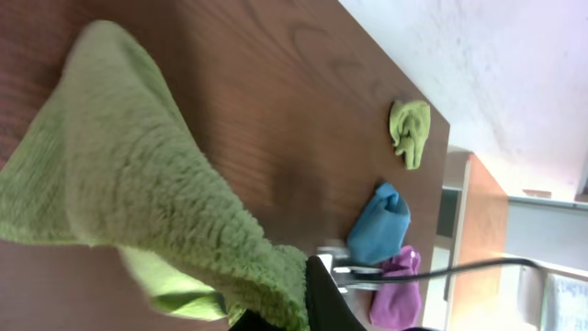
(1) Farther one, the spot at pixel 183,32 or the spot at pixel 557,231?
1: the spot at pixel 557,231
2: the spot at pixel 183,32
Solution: 1
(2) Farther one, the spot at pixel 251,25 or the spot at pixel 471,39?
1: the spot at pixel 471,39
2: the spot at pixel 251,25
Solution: 1
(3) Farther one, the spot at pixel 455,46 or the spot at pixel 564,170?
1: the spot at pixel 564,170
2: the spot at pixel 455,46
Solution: 1
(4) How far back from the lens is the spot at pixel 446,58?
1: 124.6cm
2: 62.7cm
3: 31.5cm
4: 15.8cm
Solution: 2
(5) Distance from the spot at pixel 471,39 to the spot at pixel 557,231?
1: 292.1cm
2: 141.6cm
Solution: 1
